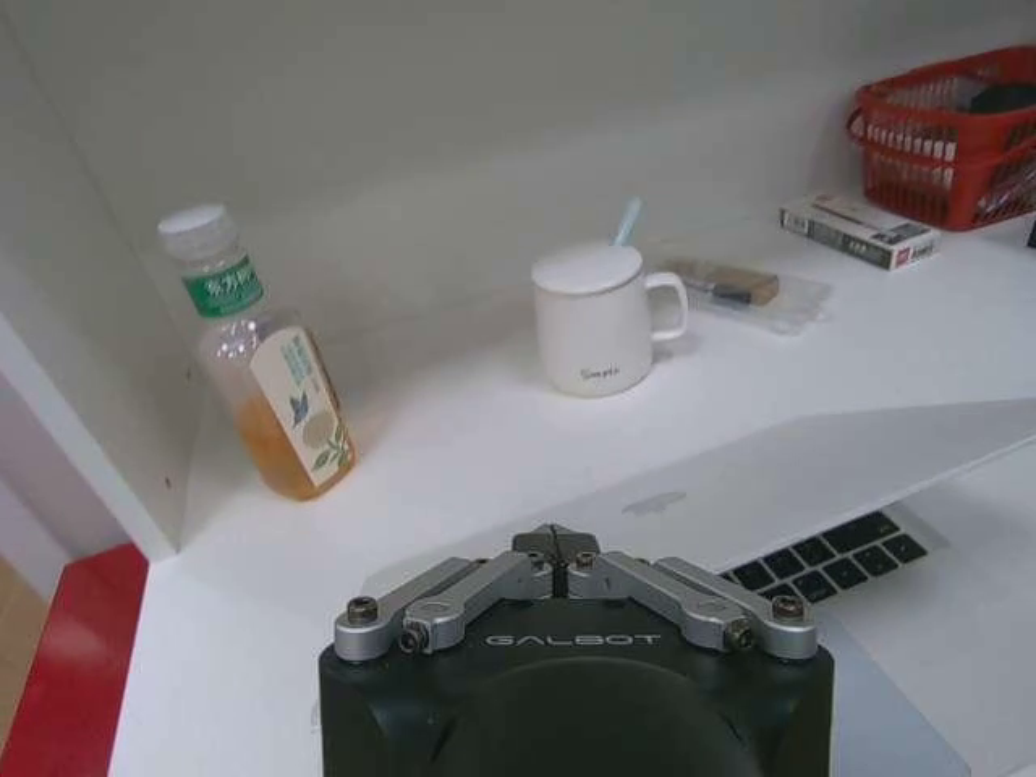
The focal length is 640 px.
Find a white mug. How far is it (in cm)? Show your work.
Pixel: (596, 316)
Endpoints: (538, 346), (672, 273)
Span in the image = sqrt((672 - 538)^2 + (346 - 273)^2) = 153 px
True span: about 10.9 cm
Distance = focal length * true span / span in the image = 640 * 10.9 / 153 = 45.6 cm
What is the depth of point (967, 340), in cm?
46.1
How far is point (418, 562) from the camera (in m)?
0.371
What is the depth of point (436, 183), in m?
0.556
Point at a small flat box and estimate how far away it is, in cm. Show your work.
Pixel: (858, 229)
Endpoints: (788, 204), (926, 256)
Span in the image = sqrt((926 - 788)^2 + (256 - 204)^2) = 147 px
True span: about 13.7 cm
Distance = focal length * true span / span in the image = 640 * 13.7 / 147 = 59.6 cm
